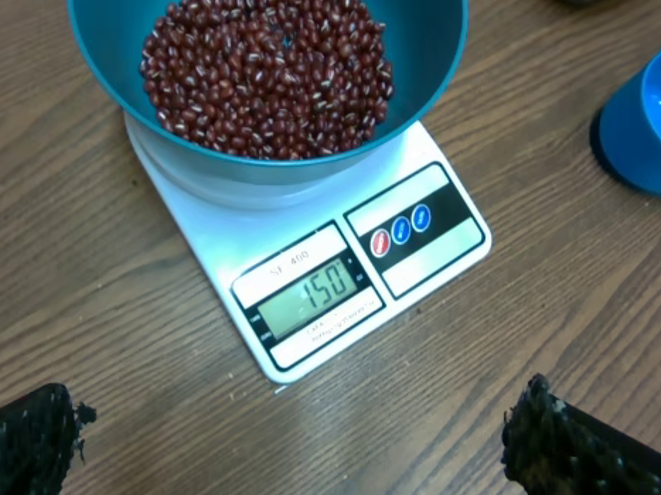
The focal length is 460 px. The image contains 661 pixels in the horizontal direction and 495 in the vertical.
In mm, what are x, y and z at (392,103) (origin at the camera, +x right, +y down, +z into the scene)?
(31, -72, 234)

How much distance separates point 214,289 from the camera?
255 mm

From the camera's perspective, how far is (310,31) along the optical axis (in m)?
0.234

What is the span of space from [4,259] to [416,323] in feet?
0.765

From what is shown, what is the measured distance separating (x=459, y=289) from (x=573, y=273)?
0.249 ft

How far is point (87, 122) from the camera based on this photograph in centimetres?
26.8

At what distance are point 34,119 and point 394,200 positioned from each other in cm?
21.9

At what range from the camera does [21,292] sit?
0.780ft

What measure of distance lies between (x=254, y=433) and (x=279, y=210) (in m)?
0.119

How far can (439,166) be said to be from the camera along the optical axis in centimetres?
27.2

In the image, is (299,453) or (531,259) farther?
(531,259)

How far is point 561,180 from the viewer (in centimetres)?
30.8

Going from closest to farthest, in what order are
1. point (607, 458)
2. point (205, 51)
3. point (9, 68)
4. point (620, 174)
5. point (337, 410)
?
point (607, 458), point (205, 51), point (337, 410), point (9, 68), point (620, 174)

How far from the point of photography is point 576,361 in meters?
0.278

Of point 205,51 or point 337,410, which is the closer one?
point 205,51

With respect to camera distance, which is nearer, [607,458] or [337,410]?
[607,458]

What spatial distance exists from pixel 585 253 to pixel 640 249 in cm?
3.9

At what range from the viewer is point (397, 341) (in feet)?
0.865

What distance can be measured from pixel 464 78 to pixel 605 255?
146 millimetres

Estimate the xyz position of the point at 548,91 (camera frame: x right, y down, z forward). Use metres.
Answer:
(0.150, -0.108, 0.325)

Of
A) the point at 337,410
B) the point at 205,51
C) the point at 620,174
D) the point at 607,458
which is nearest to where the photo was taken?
the point at 607,458

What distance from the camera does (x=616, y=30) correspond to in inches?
13.71

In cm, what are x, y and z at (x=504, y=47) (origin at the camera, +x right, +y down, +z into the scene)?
(12.2, -14.0, 32.9)
